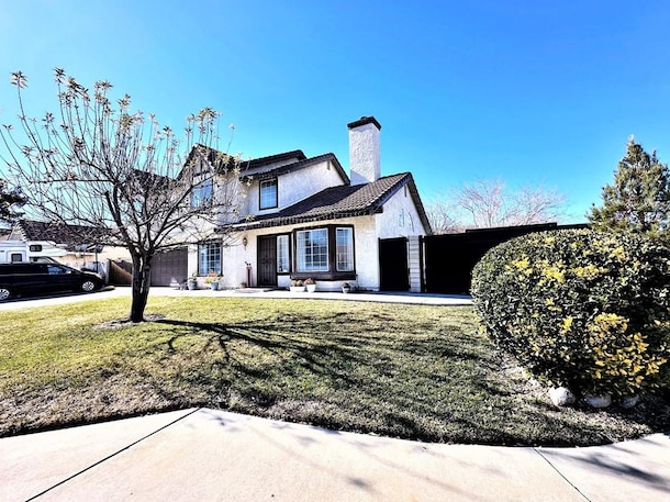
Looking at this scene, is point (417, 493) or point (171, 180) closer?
point (417, 493)

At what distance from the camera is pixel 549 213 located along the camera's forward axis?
27.3 m

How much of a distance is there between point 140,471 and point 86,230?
636cm

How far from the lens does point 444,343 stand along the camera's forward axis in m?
5.00

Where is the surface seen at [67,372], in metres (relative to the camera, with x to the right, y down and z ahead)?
(-3.52, 1.61, 4.18)

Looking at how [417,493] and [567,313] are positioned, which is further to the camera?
[567,313]

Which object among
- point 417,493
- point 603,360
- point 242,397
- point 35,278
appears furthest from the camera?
point 35,278

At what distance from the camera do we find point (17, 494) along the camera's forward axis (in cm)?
207

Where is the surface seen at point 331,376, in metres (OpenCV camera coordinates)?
(-0.04, 1.56, 3.93)

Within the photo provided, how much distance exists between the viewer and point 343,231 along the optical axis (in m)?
12.6

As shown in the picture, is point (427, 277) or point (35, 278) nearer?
point (427, 277)

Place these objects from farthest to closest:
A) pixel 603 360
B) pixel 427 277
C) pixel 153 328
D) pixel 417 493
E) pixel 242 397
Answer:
pixel 427 277 > pixel 153 328 > pixel 242 397 > pixel 603 360 > pixel 417 493

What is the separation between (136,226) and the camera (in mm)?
6668

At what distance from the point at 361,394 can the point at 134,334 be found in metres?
4.75

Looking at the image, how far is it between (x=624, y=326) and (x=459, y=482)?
1.99m

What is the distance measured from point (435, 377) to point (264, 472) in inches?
92.5

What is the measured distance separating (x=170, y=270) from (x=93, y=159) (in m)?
12.9

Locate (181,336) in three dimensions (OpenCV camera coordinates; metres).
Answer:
(-2.77, 1.55, 5.72)

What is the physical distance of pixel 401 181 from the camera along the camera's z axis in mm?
13495

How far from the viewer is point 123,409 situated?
329 cm

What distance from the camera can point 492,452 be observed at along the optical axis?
2.48 m

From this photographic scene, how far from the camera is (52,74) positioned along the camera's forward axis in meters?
5.65

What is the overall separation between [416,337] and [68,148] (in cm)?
719
